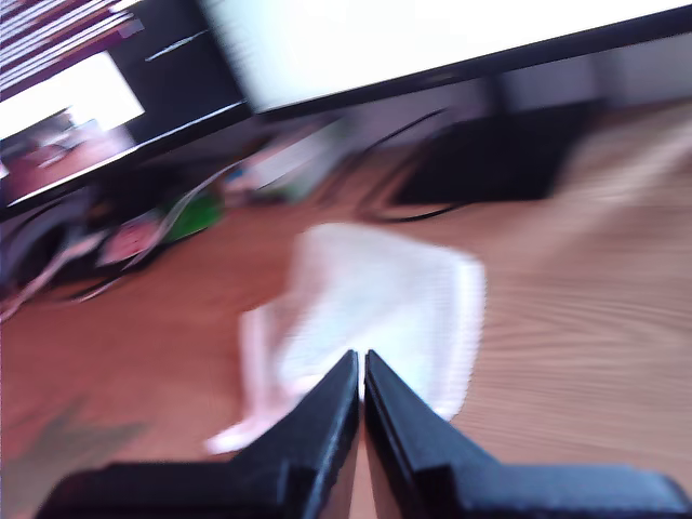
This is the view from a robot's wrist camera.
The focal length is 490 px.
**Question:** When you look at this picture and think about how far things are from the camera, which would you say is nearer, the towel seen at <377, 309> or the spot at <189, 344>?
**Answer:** the towel seen at <377, 309>

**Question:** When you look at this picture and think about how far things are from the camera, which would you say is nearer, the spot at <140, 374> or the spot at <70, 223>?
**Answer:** the spot at <140, 374>

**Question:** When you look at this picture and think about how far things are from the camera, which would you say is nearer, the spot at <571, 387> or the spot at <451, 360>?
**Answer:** the spot at <571, 387>

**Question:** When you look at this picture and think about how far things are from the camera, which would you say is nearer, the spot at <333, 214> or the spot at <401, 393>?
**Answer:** the spot at <401, 393>

